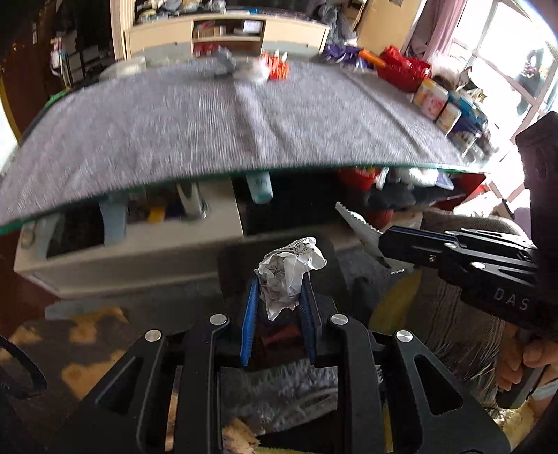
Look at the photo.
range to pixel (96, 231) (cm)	27.1
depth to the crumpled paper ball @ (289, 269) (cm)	11.0
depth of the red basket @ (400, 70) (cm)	44.0
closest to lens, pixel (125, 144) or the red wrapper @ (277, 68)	pixel (125, 144)
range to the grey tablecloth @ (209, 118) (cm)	23.7
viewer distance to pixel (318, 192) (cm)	43.3
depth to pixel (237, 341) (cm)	6.9
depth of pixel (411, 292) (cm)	34.2
